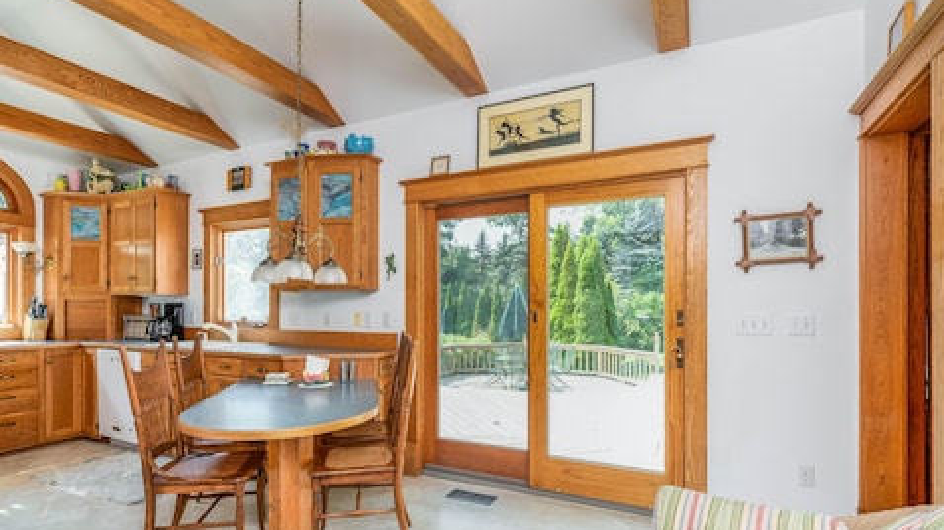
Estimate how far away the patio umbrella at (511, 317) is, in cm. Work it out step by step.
Edge pixels: (515, 286), (509, 342)
Actual size ≈ 38.9 cm
Size in pixels = sqrt((515 - 509)^2 + (342 - 286)^2) = 56 px
Focal length ≈ 510 px
Distance from the camera = focal length * actual size / size in pixels = 510 * 38.9 / 56 = 354.3 cm
